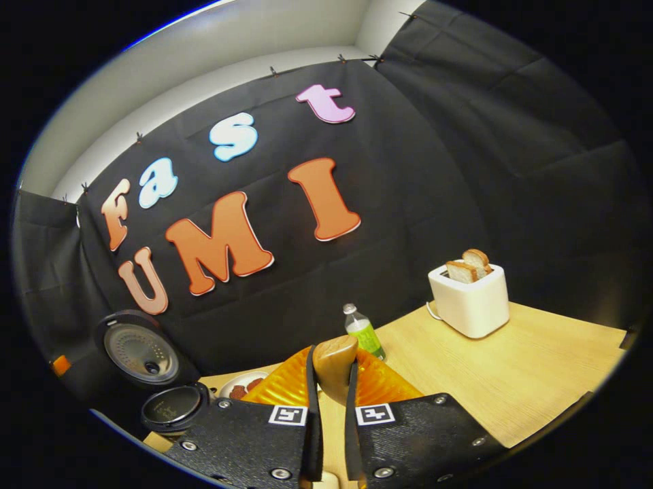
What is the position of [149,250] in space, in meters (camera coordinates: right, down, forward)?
(-0.728, 0.023, 0.680)

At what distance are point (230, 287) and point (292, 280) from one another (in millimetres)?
227

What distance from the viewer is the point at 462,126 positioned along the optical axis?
591 millimetres

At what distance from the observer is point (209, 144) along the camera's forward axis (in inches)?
27.22

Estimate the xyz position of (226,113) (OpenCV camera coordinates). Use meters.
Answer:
(-0.425, -0.638, 0.694)

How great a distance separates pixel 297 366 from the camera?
105mm

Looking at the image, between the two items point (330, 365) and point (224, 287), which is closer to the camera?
point (330, 365)

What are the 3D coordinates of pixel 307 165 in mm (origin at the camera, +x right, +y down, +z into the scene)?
(-65, -311, 705)

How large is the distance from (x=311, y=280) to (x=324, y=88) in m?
0.899

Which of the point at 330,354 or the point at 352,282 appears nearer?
the point at 330,354

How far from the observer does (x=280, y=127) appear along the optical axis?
0.701 metres

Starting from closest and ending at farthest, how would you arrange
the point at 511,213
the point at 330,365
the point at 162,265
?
the point at 330,365 < the point at 511,213 < the point at 162,265

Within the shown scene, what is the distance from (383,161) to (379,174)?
0.063 metres

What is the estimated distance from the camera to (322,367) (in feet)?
0.337

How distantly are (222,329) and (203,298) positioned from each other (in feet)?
0.497

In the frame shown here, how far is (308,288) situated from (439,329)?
1.444 ft

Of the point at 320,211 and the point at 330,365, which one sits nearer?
the point at 330,365

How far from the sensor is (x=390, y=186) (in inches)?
28.30

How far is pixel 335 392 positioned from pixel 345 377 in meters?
0.015

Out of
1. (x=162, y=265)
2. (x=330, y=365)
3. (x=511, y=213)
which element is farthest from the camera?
(x=162, y=265)

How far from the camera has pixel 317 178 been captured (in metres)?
0.708

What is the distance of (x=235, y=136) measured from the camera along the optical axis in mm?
695

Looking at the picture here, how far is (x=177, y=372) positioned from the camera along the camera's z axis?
344 millimetres
